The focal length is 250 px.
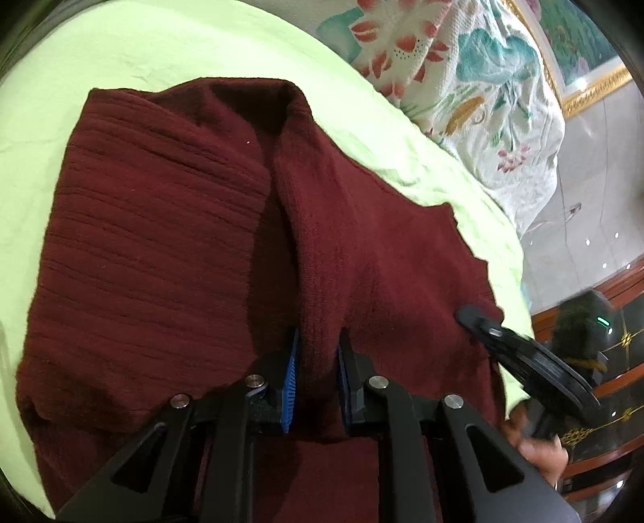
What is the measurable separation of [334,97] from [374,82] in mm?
160

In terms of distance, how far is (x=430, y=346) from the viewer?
16.0 cm

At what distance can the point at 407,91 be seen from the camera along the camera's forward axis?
1.084 ft

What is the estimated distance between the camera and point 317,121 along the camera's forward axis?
0.21 meters

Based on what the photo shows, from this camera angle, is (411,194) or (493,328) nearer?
(493,328)

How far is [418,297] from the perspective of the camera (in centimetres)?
17.1

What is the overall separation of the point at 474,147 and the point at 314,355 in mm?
587

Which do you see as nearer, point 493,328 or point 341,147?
point 493,328

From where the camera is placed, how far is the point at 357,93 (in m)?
0.28

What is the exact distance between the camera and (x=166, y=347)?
0.09 meters

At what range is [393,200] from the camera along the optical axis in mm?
227

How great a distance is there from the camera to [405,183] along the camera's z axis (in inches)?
11.66

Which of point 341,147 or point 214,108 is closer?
point 214,108

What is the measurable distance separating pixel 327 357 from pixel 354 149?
0.709 ft

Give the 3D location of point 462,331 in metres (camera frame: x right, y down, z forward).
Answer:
(0.124, 0.053, 0.181)

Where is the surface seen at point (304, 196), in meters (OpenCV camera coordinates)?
(-0.006, -0.038, 0.129)

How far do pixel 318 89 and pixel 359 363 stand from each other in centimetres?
27.0

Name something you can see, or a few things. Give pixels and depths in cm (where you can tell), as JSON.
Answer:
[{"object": "big floral quilt", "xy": [463, 73]}, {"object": "maroon knit sweater", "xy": [153, 250], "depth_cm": 9.2}]
